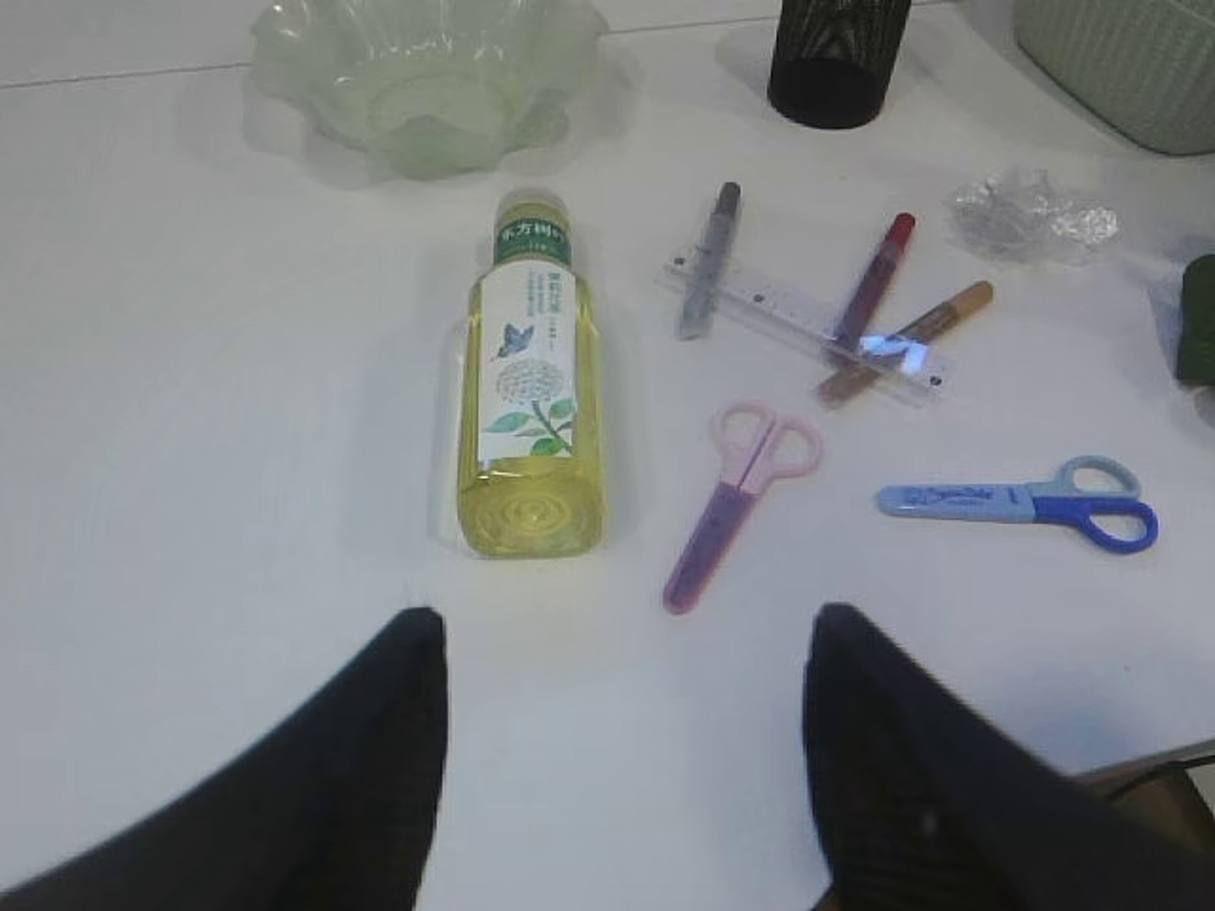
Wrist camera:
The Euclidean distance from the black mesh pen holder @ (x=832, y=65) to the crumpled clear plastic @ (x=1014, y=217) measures 0.150m.
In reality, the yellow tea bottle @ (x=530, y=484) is 0.059m wide.
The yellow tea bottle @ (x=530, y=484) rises 0.064m from the table.
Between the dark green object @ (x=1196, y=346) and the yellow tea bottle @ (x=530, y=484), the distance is 0.361m.
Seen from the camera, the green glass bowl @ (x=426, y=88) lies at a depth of 0.628m.
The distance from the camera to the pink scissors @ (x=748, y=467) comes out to 0.441m.
